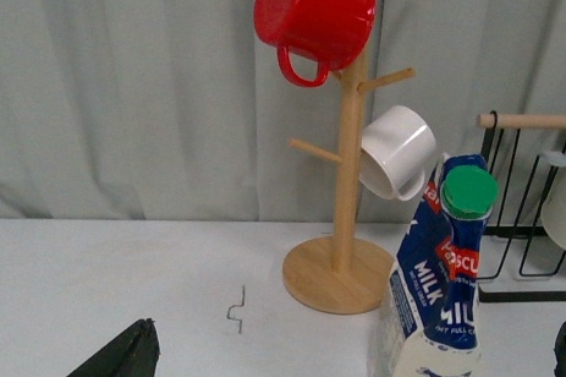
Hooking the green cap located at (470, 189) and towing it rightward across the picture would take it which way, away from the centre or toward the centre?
away from the centre
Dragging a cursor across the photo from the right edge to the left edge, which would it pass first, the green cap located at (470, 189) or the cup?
the green cap
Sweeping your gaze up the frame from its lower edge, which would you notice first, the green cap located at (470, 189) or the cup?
the green cap
